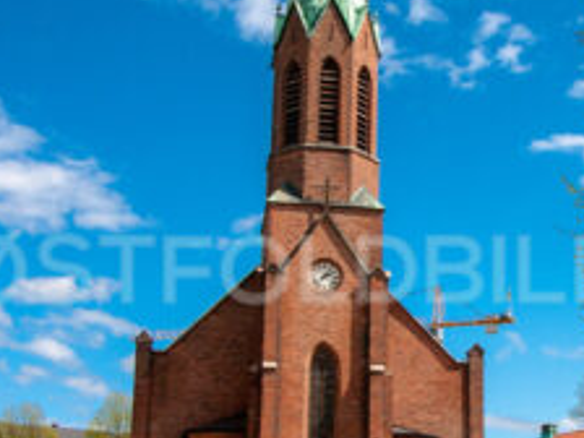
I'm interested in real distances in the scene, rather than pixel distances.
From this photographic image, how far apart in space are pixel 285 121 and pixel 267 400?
13.2m

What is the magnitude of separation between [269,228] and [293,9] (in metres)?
9.91

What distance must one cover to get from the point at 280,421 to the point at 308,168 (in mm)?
11043

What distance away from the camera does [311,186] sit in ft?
148

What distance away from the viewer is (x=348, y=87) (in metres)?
46.4

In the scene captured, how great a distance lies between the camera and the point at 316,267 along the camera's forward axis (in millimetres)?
42865

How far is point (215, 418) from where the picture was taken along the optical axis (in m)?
43.0

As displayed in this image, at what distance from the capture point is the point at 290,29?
1882 inches

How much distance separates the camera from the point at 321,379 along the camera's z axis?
136 ft

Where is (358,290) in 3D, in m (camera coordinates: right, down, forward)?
(2.57, 2.76, 42.23)

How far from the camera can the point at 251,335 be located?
44013 millimetres

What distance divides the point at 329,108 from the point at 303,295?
8.92 metres

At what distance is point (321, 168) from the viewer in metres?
45.4

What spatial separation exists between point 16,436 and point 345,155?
28875 millimetres

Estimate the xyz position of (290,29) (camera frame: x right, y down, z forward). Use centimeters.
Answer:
(3, -804, 4781)

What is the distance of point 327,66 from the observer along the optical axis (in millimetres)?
46775

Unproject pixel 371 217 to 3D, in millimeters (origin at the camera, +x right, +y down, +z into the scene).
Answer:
(3254, -50, 44792)
